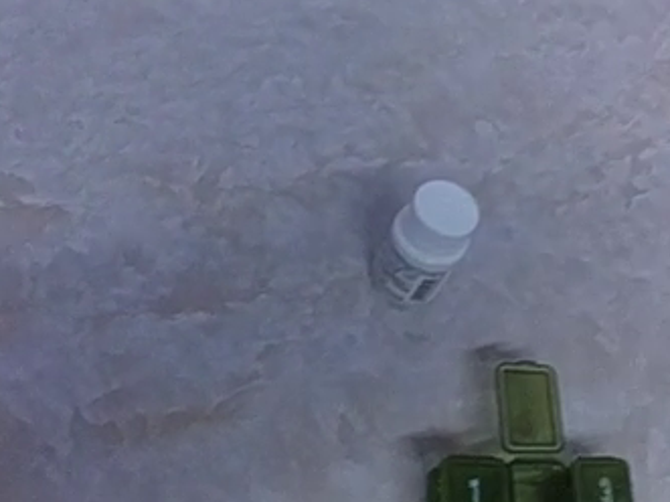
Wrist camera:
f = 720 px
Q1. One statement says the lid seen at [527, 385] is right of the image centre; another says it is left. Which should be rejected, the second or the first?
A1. the second

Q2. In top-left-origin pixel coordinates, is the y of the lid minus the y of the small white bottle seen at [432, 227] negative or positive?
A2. positive

